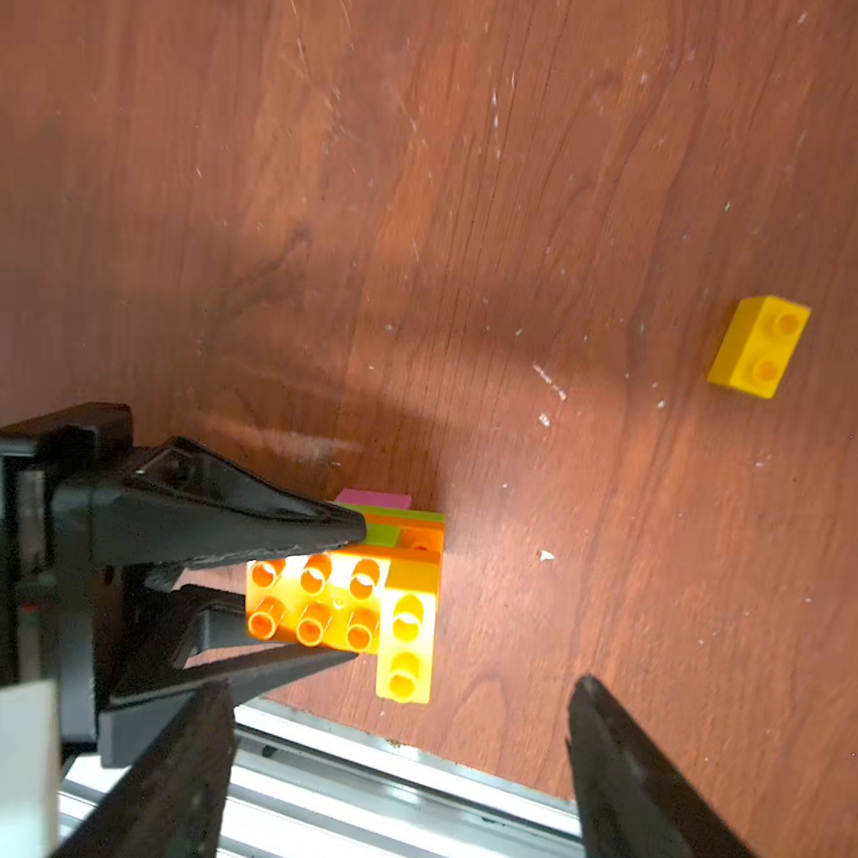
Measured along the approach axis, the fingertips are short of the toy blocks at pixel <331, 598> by 6cm.
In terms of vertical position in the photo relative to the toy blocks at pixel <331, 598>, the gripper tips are further down.
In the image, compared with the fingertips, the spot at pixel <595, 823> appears lower.
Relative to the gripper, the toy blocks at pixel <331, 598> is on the left.
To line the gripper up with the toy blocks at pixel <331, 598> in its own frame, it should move 2cm to the left and 3cm down.
